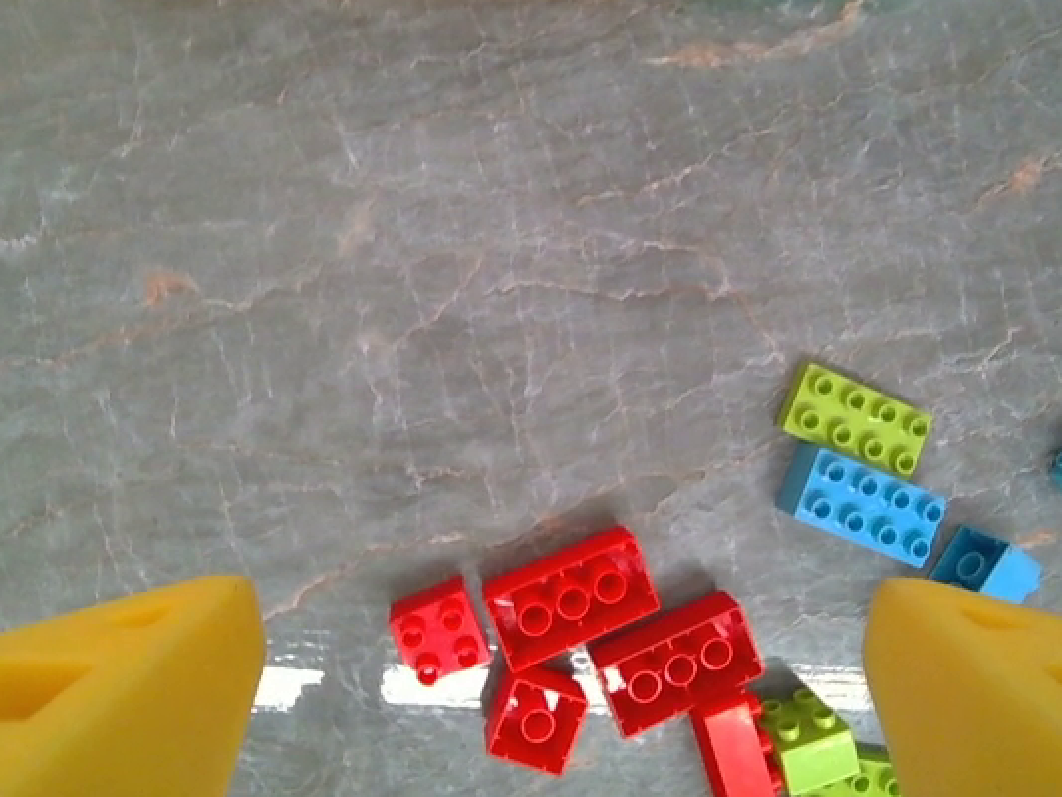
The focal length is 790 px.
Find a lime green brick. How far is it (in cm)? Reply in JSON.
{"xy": [833, 411], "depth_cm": 33.7}
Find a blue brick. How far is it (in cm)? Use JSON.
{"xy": [877, 511], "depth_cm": 33.0}
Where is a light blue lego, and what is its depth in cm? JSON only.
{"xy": [985, 564], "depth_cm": 33.3}
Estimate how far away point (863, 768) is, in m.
0.338
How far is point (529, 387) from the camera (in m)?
0.327
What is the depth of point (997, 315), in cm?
35.9
